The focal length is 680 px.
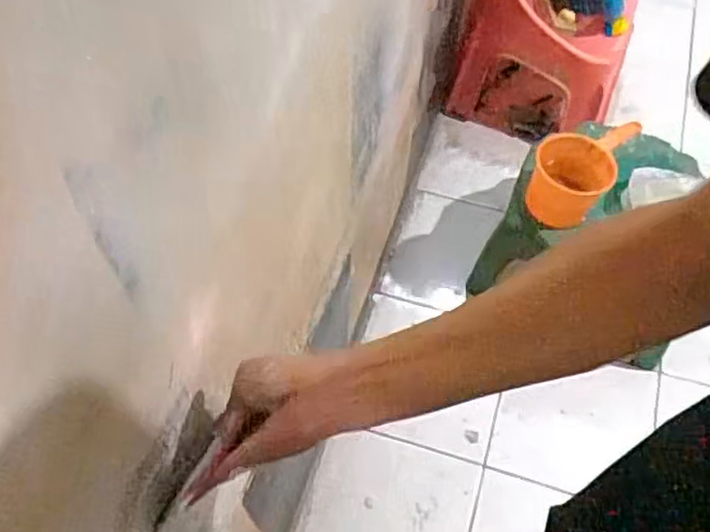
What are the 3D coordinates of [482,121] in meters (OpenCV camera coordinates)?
(0.317, -0.360, 1.704)

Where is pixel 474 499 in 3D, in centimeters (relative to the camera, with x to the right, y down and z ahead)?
(21.4, 41.8, 122.7)

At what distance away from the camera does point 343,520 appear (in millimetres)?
1210

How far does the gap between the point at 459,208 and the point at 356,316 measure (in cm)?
38.3

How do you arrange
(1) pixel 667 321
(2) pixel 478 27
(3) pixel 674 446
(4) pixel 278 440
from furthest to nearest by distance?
(2) pixel 478 27
(3) pixel 674 446
(4) pixel 278 440
(1) pixel 667 321

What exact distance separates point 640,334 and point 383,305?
3.268 ft

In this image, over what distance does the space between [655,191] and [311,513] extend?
826mm

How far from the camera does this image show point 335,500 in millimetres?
1226

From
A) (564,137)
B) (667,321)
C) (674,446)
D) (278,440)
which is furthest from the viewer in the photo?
(564,137)

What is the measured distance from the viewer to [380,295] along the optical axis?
139.6 centimetres

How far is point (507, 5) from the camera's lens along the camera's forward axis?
1.403 metres

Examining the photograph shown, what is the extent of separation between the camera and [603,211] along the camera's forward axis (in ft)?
4.282

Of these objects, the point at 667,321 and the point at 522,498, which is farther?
the point at 522,498

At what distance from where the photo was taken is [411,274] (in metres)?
1.544

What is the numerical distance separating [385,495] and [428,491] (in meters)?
0.078

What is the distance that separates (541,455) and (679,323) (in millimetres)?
902

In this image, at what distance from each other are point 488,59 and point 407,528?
3.237ft

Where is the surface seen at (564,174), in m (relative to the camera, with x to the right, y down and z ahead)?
(0.375, -0.164, 1.224)

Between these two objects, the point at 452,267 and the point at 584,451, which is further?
the point at 452,267

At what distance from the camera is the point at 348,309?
137.0 cm

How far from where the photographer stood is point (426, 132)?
168.2 cm

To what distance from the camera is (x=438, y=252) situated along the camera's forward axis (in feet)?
5.116

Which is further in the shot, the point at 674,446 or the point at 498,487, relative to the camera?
the point at 498,487
